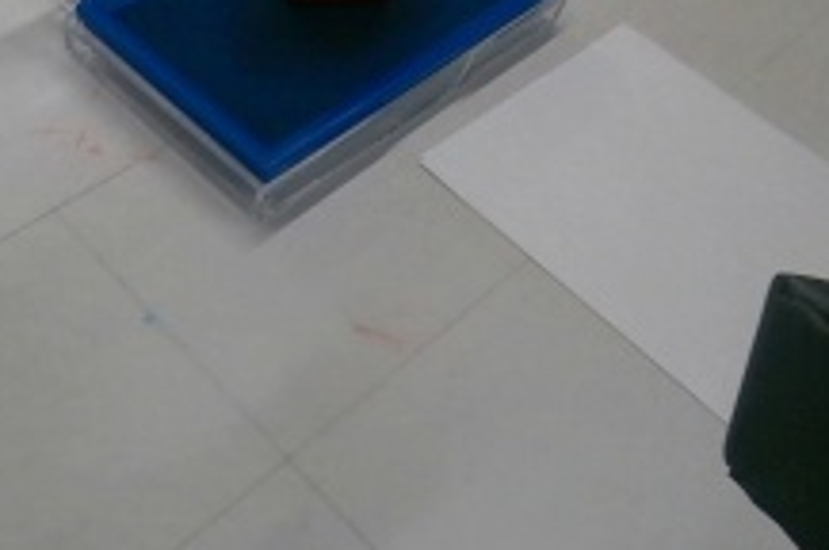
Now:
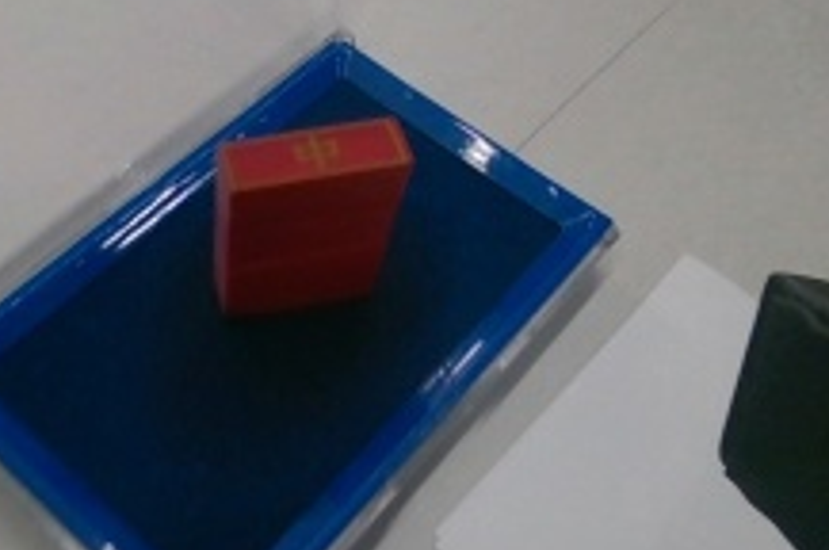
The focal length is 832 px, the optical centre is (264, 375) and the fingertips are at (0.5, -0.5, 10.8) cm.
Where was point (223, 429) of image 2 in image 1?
[280, 58]
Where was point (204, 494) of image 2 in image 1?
[264, 89]
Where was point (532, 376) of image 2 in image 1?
[499, 81]
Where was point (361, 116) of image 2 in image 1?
out of view
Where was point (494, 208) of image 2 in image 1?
out of view
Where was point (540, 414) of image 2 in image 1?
[504, 101]
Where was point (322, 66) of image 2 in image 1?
out of view
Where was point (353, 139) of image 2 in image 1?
out of view
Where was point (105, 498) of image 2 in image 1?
[196, 85]
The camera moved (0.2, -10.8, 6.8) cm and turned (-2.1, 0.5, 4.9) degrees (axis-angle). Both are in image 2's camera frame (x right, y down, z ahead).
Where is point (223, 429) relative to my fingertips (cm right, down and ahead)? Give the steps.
Match in image 1: (280, 58)
Lens distortion: small
Without the rotation = (280, 58) rotated by (2.1, -0.5, -4.9) degrees = (244, 23)
Shift in y = 23 − 429 = -406 px
Pixels from centre = 23 − 375 = -352 px
Depth = (focal length × move down − pixels from centre × move ahead) / shift = (832 × (-10.8) − (-352) × 6.8) / (-406) = (-8985.6 − (-2393.6)) / (-406) = -6592 / (-406) = 16.2 cm
Right of the camera = (x − centre x) × depth / focal length = (223 − 264) × 16.2 / 832 = -0.8 cm
Down from the camera = (y − centre y) × depth / focal length = (429 − 375) × 16.2 / 832 = 1.1 cm
From the fingertips = (right, down, depth) − fingertips = (-0.8, 1.1, 16.2) − (0.5, -0.5, 10.8) = (-1.3, 1.6, 5.4) cm
Would the fingertips close on that exact spot? no
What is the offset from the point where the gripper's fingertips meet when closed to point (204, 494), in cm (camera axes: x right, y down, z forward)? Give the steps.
Match in image 1: (264, 89)
Lens distortion: small
Without the rotation = (264, 89) rotated by (2.1, -0.5, -4.9) degrees = (231, 56)
Shift in y = 56 − 494 = -438 px
Pixels from centre = 56 − 375 = -319 px
Depth = (focal length × move down − pixels from centre × move ahead) / shift = (832 × (-10.8) − (-319) × 6.8) / (-438) = (-8985.6 − (-2169.2)) / (-438) = -6816.4 / (-438) = 15.6 cm
Right of the camera = (x − centre x) × depth / focal length = (204 − 264) × 15.6 / 832 = -1.1 cm
Down from the camera = (y − centre y) × depth / focal length = (494 − 375) × 15.6 / 832 = 2.2 cm
From the fingertips = (right, down, depth) − fingertips = (-1.1, 2.2, 15.6) − (0.5, -0.5, 10.8) = (-1.6, 2.7, 4.8) cm
Would the fingertips close on that exact spot? no
